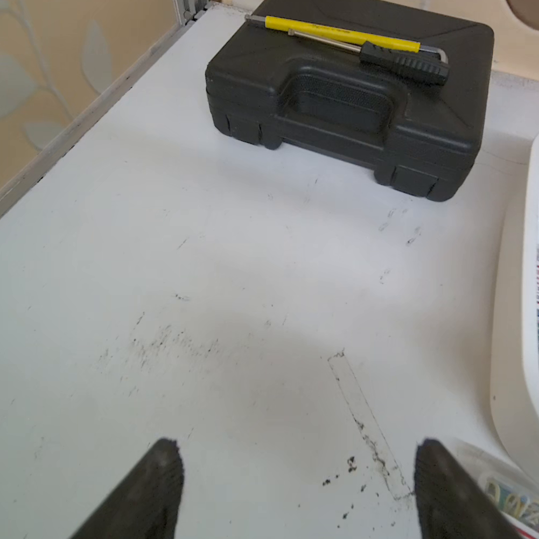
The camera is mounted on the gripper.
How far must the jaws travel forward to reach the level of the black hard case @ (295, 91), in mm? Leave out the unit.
278
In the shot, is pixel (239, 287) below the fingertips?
no
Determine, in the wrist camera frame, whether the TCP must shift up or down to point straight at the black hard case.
up
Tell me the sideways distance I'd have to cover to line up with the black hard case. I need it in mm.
3 left
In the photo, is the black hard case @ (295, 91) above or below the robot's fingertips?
above
